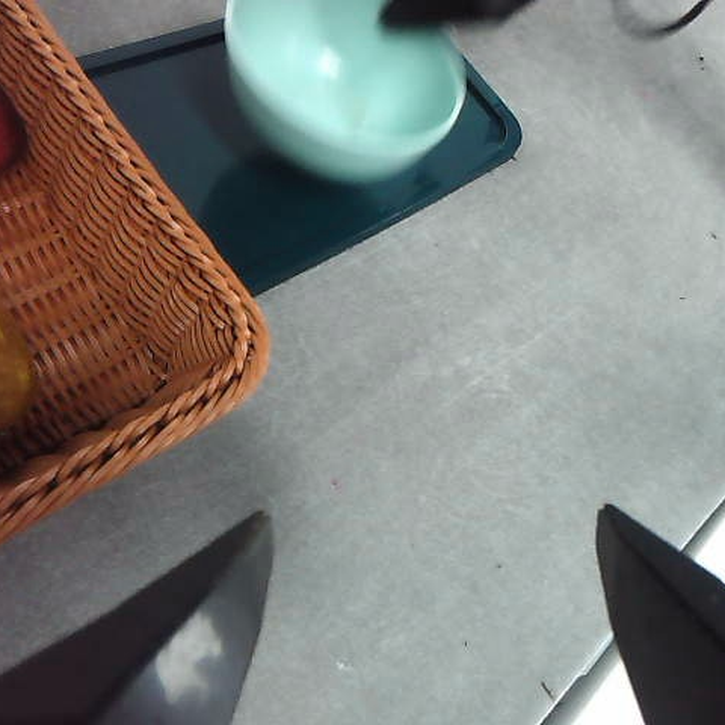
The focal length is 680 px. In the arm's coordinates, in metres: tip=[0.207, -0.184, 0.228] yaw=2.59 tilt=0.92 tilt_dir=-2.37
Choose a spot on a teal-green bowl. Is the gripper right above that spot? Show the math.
Teal-green bowl: pixel (351, 97)
Spot straight below the gripper: (292, 666)
Gap right in the picture ≈ -0.003 m
Gap up in the picture ≈ 0.306 m
Picture right, in the arm's axes = (cos(yaw), sin(yaw)) = (cos(2.59), sin(2.59)) = (-0.852, 0.524)
Picture up, in the arm's axes = (-sin(yaw), cos(yaw)) = (-0.524, -0.852)
Move = gap right × picture right + gap up × picture up = -0.003 × (-0.852, 0.524) + 0.306 × (-0.524, -0.852) = (-0.158, -0.262) m
New position = tip + move = (0.207, -0.184) + (-0.158, -0.262) = (0.049, -0.446) m
Length of the move = √((-0.158)² + (-0.262)²) = 0.306 m
Lined up (within 0.02 m)? 0.306 ≥ 0.02, so no
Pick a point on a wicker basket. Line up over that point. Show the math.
Wicker basket: pixel (145, 333)
Spot straight below the gripper: (292, 666)
Gap right in the picture ≈ -0.084 m
Gap up in the picture ≈ 0.135 m
Picture right, in the arm's axes = (cos(yaw), sin(yaw)) = (cos(2.59), sin(2.59)) = (-0.852, 0.524)
Picture up, in the arm's axes = (-sin(yaw), cos(yaw)) = (-0.524, -0.852)
Move = gap right × picture right + gap up × picture up = -0.084 × (-0.852, 0.524) + 0.135 × (-0.524, -0.852) = (0.001, -0.159) m
New position = tip + move = (0.207, -0.184) + (0.001, -0.159) = (0.208, -0.343) m
Length of the move = √(0.001² + (-0.159)²) = 0.159 m
Lined up to begin with (within 0.02 m)? 0.159 ≥ 0.02, so no
